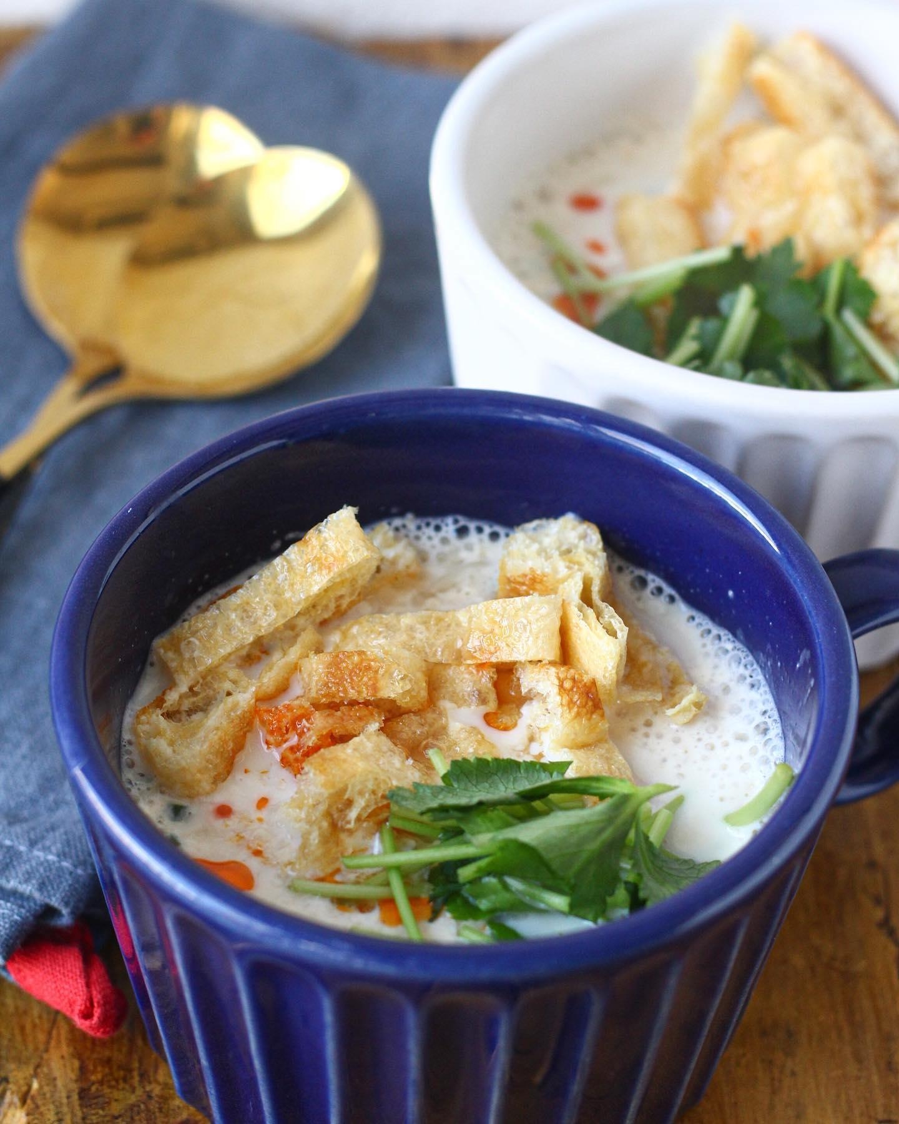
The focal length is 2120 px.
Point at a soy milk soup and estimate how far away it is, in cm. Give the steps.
Pixel: (638, 732)
Endpoints: (130, 790), (769, 691)
Apparent span = sqrt((769 - 130)**2 + (790 - 691)**2) = 647 px
True span ~ 9.0 cm
Depth = focal length * true span / apparent span = 2120 * 9.0 / 647 = 29.5 cm
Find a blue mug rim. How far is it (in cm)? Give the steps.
Pixel: (443, 955)
Endpoints: (55, 691), (848, 742)
Apparent span = sqrt((848 - 55)**2 + (742 - 691)**2) = 795 px
True span ~ 9.6 cm
Depth = focal length * true span / apparent span = 2120 * 9.6 / 795 = 25.6 cm
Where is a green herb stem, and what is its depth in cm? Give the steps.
Pixel: (414, 857)
Endpoints: (343, 863), (484, 850)
Apparent span = sqrt((484 - 343)**2 + (863 - 850)**2) = 142 px
True span ~ 1.8 cm
Depth = focal length * true span / apparent span = 2120 * 1.8 / 142 = 26.9 cm
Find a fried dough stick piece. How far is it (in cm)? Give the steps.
Pixel: (464, 633)
Endpoints: (331, 637), (559, 629)
Apparent span = sqrt((559 - 331)**2 + (637 - 629)**2) = 228 px
True span ~ 3.2 cm
Depth = focal length * true span / apparent span = 2120 * 3.2 / 228 = 29.8 cm
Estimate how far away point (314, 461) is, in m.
0.309
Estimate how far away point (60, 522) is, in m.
0.380
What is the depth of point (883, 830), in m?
0.334
